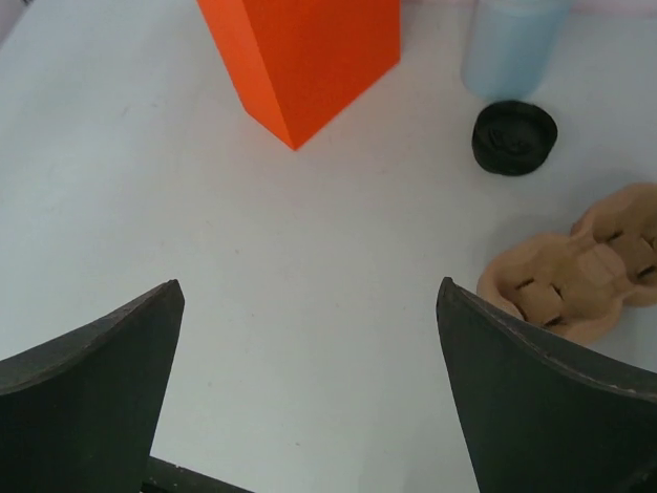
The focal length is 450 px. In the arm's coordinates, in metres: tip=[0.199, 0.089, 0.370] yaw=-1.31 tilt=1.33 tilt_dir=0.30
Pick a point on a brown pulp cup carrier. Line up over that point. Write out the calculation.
Brown pulp cup carrier: at (640, 251)
Spot straight below the gripper: (367, 401)
Error right in the picture: about 0.282 m
Error up in the picture: about 0.134 m
Picture right, in the arm's axes = (cos(yaw), sin(yaw)) = (cos(-1.31), sin(-1.31)) = (0.258, -0.966)
Picture up, in the arm's axes = (-sin(yaw), cos(yaw)) = (0.966, 0.258)
Move = error right * picture right + error up * picture up = 0.282 * (0.258, -0.966) + 0.134 * (0.966, 0.258) = (0.202, -0.238) m
Target = tip + move = (0.199, 0.089) + (0.202, -0.238) = (0.401, -0.149) m
Distance to move = sqrt(0.202^2 + (-0.238)^2) = 0.312 m
Lined up before moving (within 0.02 m)? 0.312 >= 0.02, so no
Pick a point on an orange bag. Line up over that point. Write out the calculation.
Orange bag: at (306, 41)
Spot straight below the gripper: (367, 401)
Error right in the picture: about -0.039 m
Error up in the picture: about 0.354 m
Picture right, in the arm's axes = (cos(yaw), sin(yaw)) = (cos(-1.31), sin(-1.31)) = (0.258, -0.966)
Picture up, in the arm's axes = (-sin(yaw), cos(yaw)) = (0.966, 0.258)
Move = error right * picture right + error up * picture up = -0.039 * (0.258, -0.966) + 0.354 * (0.966, 0.258) = (0.332, 0.129) m
Target = tip + move = (0.199, 0.089) + (0.332, 0.129) = (0.531, 0.218) m
Distance to move = sqrt(0.332^2 + 0.129^2) = 0.356 m
Lined up before moving (within 0.02 m)? 0.356 >= 0.02, so no
